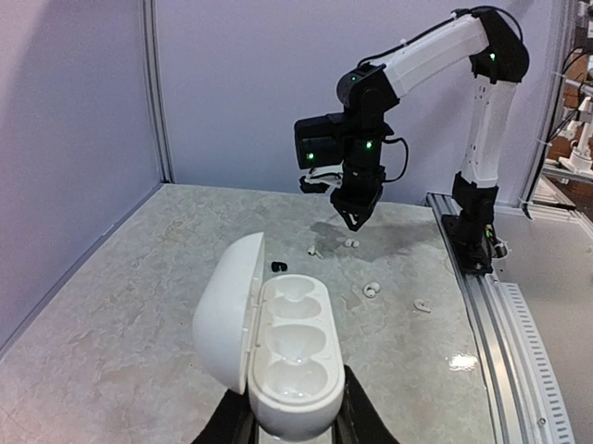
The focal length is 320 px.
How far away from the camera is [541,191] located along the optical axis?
0.830 meters

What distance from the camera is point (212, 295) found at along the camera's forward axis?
0.250 feet

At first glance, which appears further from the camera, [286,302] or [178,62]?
[178,62]

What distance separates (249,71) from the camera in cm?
69.7

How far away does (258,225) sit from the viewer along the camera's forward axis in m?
0.653

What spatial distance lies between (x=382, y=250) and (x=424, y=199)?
0.989 ft

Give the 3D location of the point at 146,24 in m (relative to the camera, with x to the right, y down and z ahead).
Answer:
(-0.378, -0.497, 0.645)

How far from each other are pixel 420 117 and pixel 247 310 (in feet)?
2.398

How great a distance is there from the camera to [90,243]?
59.1cm

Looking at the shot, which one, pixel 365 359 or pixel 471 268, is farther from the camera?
pixel 471 268

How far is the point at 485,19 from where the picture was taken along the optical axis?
324mm

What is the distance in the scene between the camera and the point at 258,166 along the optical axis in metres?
0.826

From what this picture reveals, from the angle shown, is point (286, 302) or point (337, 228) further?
point (337, 228)

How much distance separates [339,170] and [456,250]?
28.8cm

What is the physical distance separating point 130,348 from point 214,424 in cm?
40.4

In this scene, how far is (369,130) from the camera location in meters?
0.411

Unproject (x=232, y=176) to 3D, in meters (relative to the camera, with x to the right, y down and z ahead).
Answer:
(-0.171, -0.115, 0.855)

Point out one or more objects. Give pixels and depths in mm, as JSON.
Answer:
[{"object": "charging case", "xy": [287, 351], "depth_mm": 80}]
